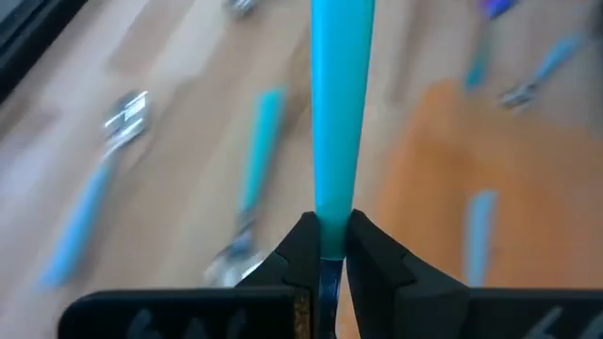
Give the depth of the spot at (x=424, y=125) relative to the camera.
[A] 555 millimetres [B] 298 millimetres
B
Which is closer to the camera if you compare the spot at (x=260, y=279) and the spot at (x=116, y=242)?
[A] the spot at (x=116, y=242) [B] the spot at (x=260, y=279)
B
What is the distance between the spot at (x=342, y=145) and the spot at (x=43, y=268), measured point to point?
[A] 520 millimetres [B] 259 millimetres [C] 1044 millimetres
B
In this picture, how far from the camera is the spot at (x=39, y=194)?
[A] 147 millimetres [B] 398 millimetres [C] 241 millimetres [D] 655 millimetres
C
Depth reading at the spot at (x=342, y=145)?
[A] 22 millimetres [B] 43 millimetres [C] 83 millimetres
C
